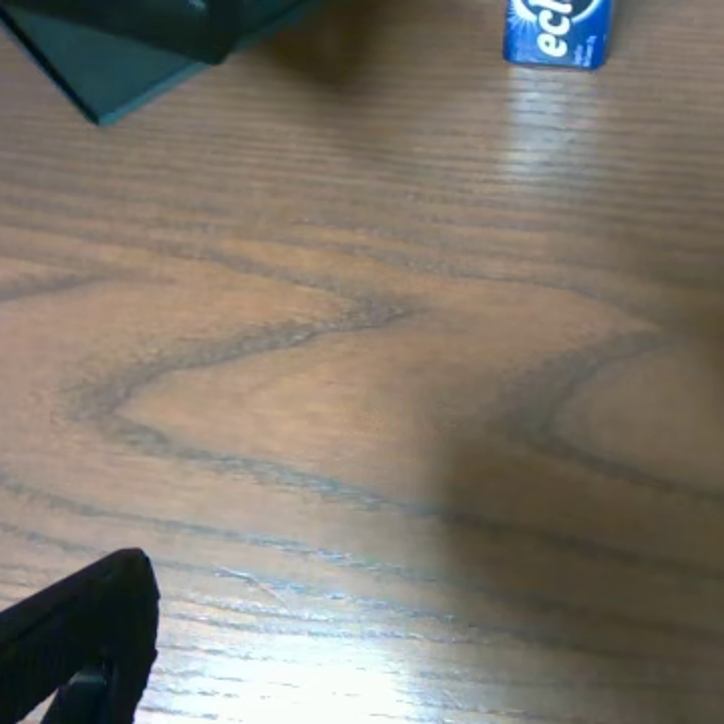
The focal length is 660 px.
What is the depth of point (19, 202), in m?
0.240
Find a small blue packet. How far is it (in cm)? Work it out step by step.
Position in the image: (574, 33)
Edges: (505, 35), (608, 35)
Apparent span = 608 - 505 = 103 px
Physical span ~ 3.7 cm
Depth = focal length * physical span / apparent span = 660 * 3.7 / 103 = 23.7 cm
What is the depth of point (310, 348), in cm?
21.3
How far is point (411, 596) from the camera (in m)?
0.186
